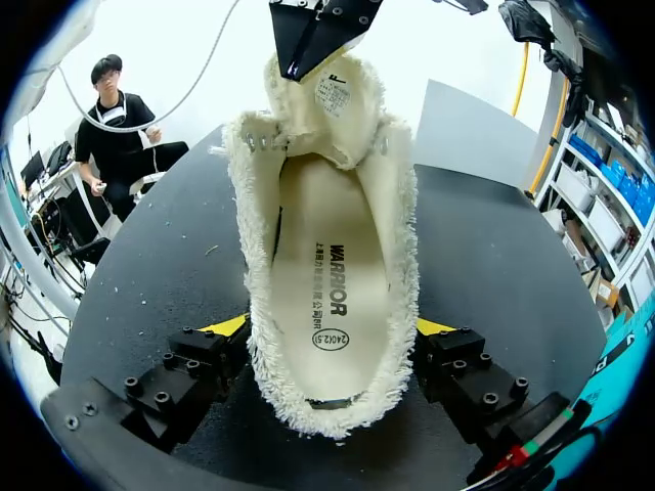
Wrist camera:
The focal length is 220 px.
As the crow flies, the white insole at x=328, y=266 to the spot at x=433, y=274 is 9.3 centimeters.
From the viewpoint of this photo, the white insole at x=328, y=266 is 11.7 centimeters away.
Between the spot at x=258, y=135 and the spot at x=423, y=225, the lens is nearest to the spot at x=258, y=135.
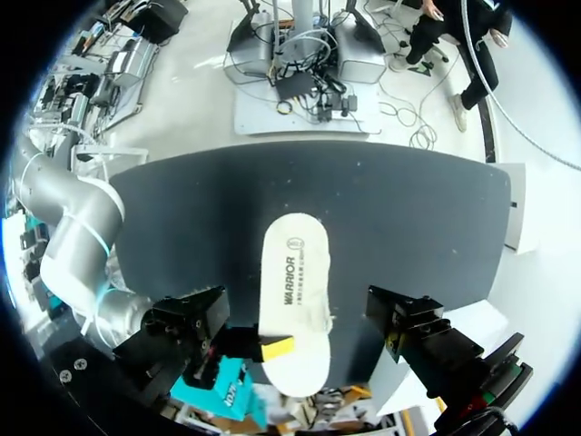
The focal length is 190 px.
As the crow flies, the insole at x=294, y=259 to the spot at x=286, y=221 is 3.8 centimeters.
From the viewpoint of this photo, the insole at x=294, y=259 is 18.7 centimeters away.
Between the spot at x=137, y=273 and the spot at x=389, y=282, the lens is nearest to the spot at x=389, y=282.
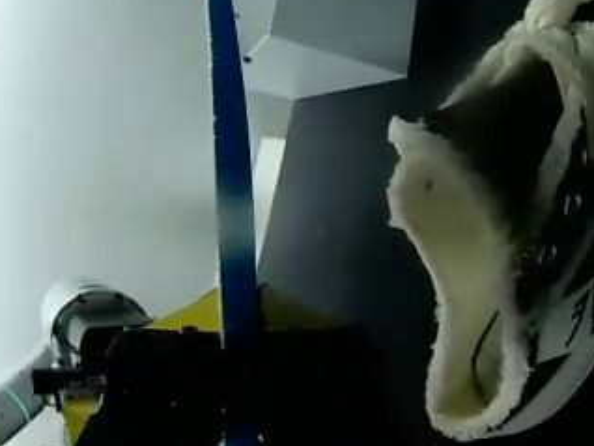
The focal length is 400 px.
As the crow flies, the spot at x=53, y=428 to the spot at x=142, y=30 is 190.8 centimeters.
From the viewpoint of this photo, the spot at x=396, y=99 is 36.5 centimeters away.
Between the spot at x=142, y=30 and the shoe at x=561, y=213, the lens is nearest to the shoe at x=561, y=213.
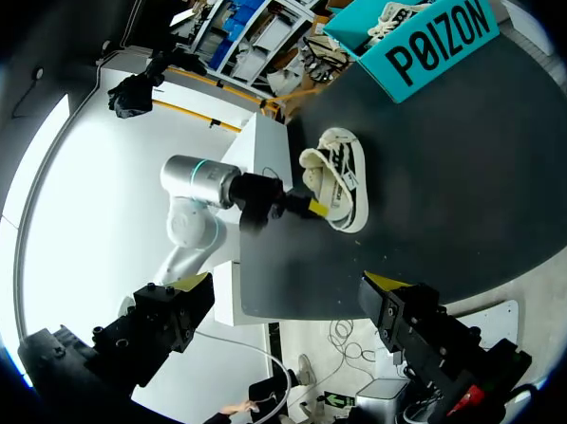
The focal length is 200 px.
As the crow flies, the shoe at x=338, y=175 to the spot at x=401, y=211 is 13.7 centimeters.
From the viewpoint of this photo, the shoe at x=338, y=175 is 36.3 centimeters away.
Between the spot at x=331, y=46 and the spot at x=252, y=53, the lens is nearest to the spot at x=331, y=46.
